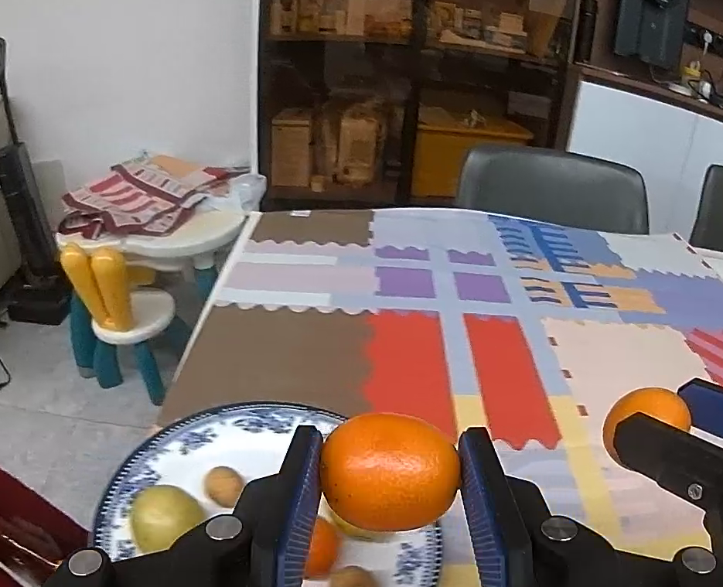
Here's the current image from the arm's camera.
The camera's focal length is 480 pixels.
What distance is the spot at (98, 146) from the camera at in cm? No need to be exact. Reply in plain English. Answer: Roughly 155 cm.
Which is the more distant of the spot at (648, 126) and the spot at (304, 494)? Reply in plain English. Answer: The more distant is the spot at (648, 126).
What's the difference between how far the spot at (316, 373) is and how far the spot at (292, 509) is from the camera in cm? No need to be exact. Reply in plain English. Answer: About 32 cm further away.
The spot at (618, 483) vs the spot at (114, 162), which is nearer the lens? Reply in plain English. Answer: The spot at (618, 483) is the nearer one.
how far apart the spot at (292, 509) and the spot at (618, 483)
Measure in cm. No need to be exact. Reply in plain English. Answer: That's roughly 32 cm.
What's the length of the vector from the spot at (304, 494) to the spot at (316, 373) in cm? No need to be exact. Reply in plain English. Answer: Estimated: 31 cm.
